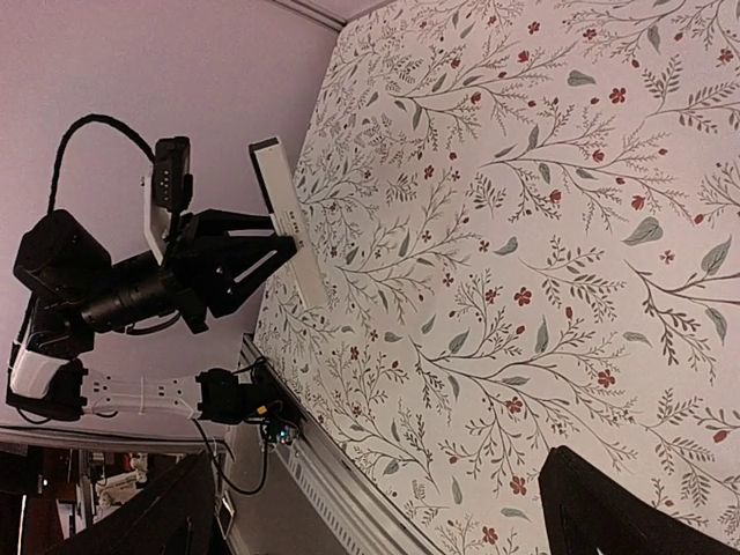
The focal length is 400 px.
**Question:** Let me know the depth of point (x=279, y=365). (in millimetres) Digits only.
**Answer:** 692

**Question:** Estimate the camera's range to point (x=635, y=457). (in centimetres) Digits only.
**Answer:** 22.4

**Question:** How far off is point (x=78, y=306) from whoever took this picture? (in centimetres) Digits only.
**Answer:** 28.2

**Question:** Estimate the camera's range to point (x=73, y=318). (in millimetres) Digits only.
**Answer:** 285

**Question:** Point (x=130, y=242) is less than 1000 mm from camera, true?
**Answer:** Yes.

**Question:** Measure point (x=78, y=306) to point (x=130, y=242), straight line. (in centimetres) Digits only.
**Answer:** 44.1

